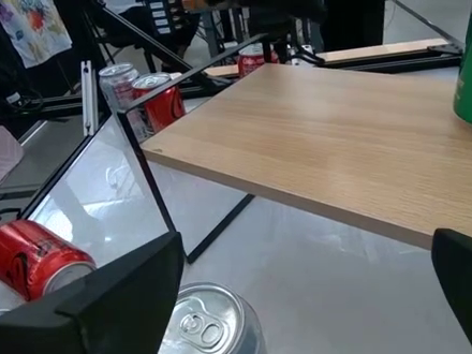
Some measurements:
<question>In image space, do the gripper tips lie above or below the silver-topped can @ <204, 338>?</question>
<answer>above</answer>
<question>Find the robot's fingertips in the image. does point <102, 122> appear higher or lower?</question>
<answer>higher</answer>
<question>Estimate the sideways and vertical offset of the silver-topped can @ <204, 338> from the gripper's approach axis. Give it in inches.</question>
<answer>1.8 in left; 2.9 in down</answer>
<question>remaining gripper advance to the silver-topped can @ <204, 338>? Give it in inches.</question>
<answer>1.6 in</answer>
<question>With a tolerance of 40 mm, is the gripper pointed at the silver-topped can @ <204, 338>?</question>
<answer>no</answer>
